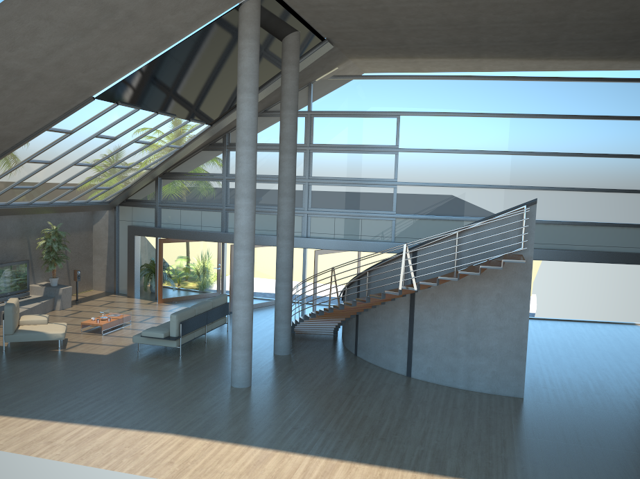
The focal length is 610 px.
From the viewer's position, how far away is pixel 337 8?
1179 cm

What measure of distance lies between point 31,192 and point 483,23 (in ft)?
36.6

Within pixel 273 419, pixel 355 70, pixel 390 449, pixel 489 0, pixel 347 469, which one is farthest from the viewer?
pixel 355 70

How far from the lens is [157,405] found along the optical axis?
33.4 ft

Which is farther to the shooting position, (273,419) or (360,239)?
(360,239)

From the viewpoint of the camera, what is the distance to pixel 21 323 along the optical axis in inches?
534

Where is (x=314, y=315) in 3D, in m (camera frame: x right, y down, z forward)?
(-0.11, 1.57, 12.73)

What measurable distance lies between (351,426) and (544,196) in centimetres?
943

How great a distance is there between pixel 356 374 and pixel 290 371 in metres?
1.31

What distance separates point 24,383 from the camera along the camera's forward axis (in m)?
11.0

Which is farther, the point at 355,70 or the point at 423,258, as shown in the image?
the point at 355,70

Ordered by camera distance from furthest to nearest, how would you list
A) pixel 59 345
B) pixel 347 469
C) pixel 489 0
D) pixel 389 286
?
pixel 59 345
pixel 389 286
pixel 489 0
pixel 347 469

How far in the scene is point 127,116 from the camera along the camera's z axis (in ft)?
42.9

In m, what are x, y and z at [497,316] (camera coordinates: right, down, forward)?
(3.24, 1.41, 11.21)

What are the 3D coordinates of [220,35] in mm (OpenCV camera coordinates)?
(-1840, -3791, 11436)

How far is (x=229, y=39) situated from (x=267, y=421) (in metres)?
7.08

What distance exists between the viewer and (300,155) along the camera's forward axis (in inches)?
676

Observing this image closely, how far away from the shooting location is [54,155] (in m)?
13.4

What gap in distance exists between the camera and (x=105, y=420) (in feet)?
31.2

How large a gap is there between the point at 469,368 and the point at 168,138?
937 cm

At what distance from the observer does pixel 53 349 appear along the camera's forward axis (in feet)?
43.5

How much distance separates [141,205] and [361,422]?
12.0 meters

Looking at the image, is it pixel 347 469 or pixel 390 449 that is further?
pixel 390 449
